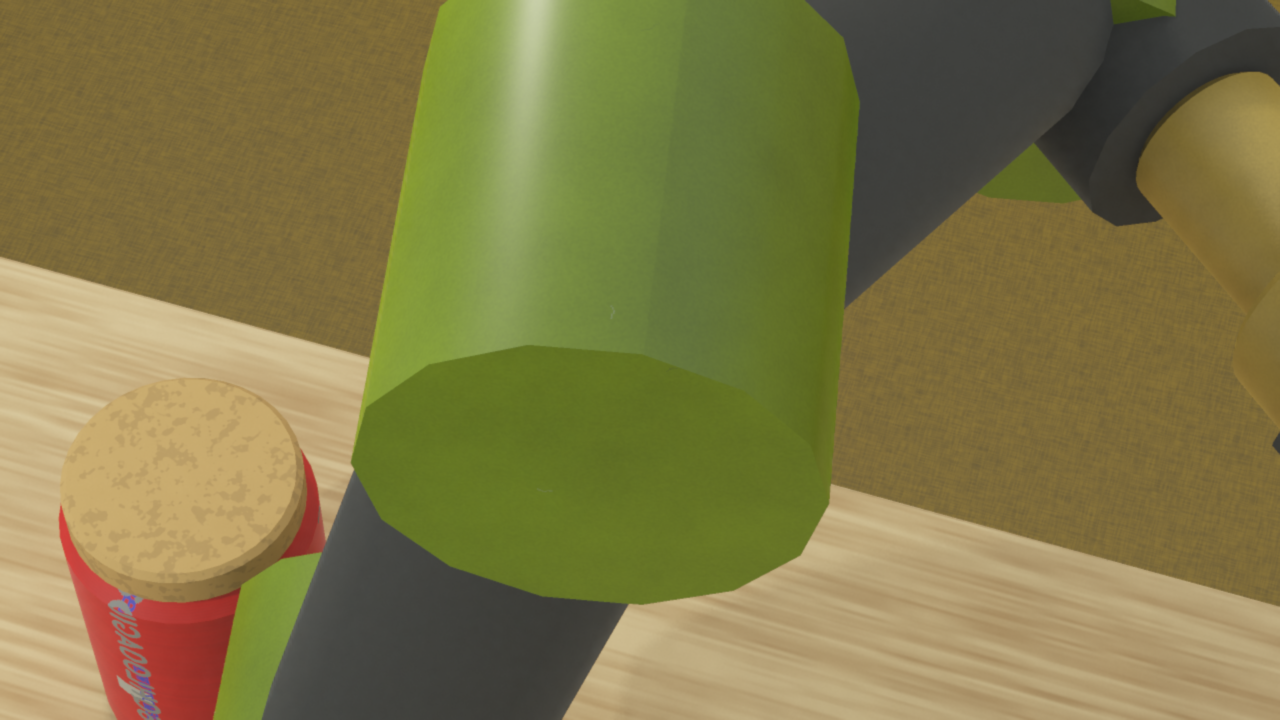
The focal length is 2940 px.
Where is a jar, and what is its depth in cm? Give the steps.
Location: (178, 534)
Opposite edges: (73, 583), (320, 510)
Apparent span = sqrt((320 - 73)^2 + (583 - 510)^2) = 258 px
True span ≈ 7.5 cm
Distance = focal length * true span / apparent span = 2940 * 7.5 / 258 = 85.5 cm
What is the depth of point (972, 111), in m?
0.66
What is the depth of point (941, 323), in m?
2.11
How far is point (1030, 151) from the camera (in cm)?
79.7
